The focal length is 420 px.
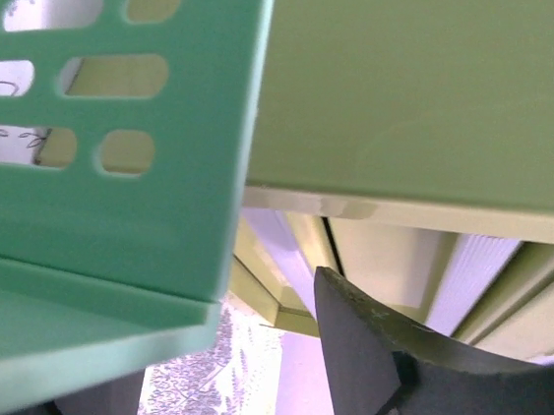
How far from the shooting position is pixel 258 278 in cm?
30.0

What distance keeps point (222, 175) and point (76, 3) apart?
4.20 inches

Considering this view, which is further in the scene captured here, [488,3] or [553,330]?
[553,330]

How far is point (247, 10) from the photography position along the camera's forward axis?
0.074 m

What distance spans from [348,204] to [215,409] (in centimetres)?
24.4

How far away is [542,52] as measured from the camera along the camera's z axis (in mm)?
99

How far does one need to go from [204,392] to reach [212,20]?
249 millimetres

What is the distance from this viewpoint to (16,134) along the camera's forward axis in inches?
4.70

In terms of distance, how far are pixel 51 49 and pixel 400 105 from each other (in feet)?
0.254

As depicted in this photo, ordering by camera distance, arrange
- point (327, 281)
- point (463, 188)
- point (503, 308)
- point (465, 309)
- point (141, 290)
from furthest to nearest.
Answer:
point (465, 309) → point (503, 308) → point (327, 281) → point (463, 188) → point (141, 290)

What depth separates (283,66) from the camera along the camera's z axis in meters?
0.110

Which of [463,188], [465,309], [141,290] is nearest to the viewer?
[141,290]

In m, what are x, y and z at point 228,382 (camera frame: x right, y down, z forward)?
(-0.036, 0.131, 0.309)

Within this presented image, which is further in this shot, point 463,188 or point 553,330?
point 553,330

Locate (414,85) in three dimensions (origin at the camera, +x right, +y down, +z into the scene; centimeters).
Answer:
(3.2, -2.9, 10.3)

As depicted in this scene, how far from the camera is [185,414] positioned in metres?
0.247

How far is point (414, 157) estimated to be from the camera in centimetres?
9.9

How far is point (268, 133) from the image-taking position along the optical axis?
10.8cm

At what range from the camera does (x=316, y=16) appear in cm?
11.2

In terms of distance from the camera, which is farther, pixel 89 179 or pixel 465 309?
pixel 465 309

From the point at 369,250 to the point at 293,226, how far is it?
68 millimetres

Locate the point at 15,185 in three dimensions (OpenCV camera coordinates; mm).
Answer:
(-51, -4, 78)

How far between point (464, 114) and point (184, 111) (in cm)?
6.3
